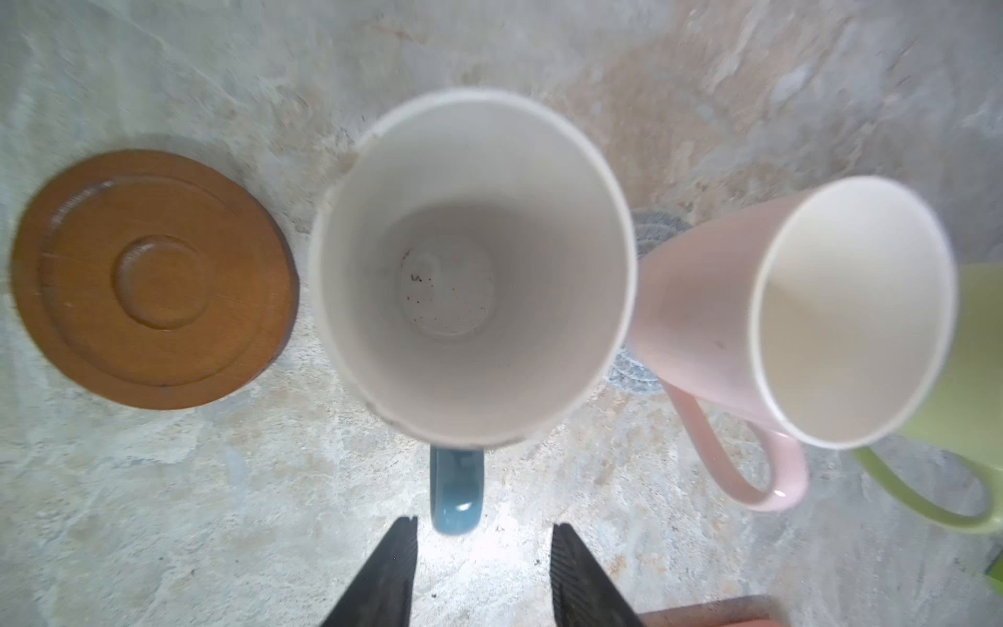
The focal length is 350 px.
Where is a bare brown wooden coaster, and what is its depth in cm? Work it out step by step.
Location: (154, 279)
Opposite edges: (91, 390), (216, 171)
Size in pixels = √((216 − 91)² + (390 − 171)²) = 252 px
True size ≈ 10.9 cm
Depth = focal length × true size / size in pixels = 350 × 10.9 / 252 = 15.1 cm
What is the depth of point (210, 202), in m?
0.160
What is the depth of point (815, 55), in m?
0.232
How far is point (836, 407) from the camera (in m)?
0.126
